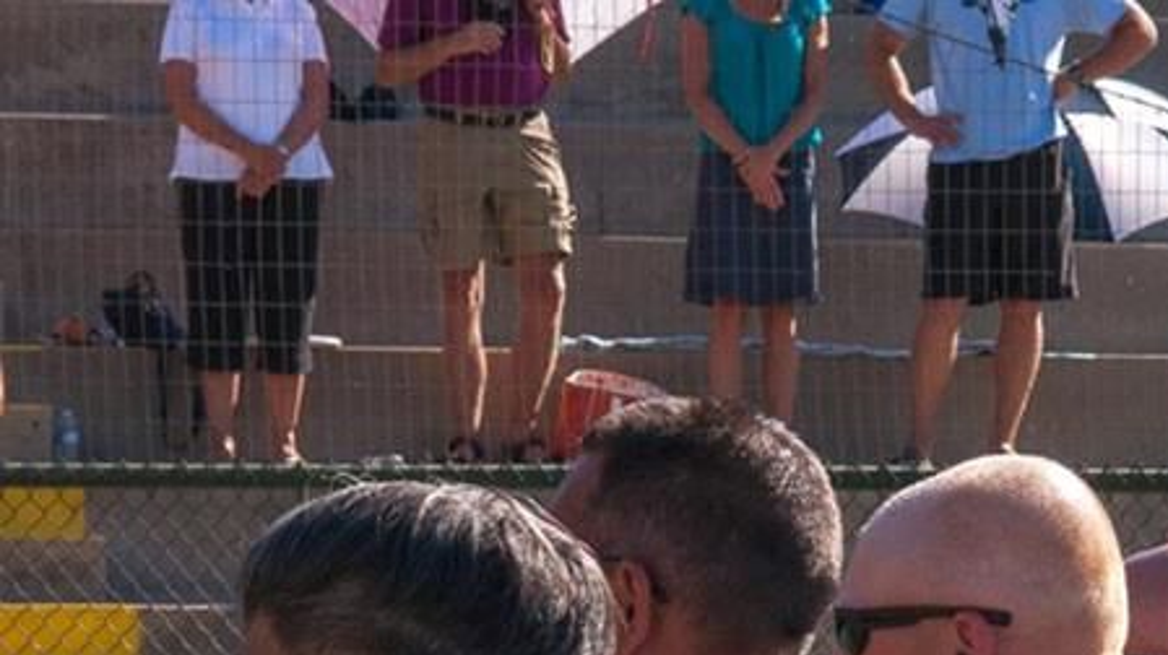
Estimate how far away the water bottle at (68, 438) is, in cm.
2117.2
